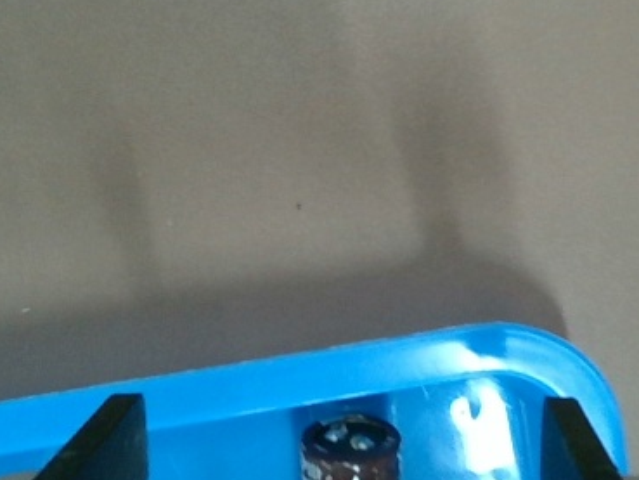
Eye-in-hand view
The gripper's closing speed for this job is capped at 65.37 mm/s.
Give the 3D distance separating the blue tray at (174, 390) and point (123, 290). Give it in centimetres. Around 4.4 centimeters
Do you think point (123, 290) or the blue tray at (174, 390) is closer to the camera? The blue tray at (174, 390)
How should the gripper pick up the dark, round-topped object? Close the jaws gently on opposite sides of it and lift straight up.
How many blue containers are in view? Just one
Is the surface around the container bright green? No, it's greyish.
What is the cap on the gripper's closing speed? The closing speed is capped at 65.37 mm/s.
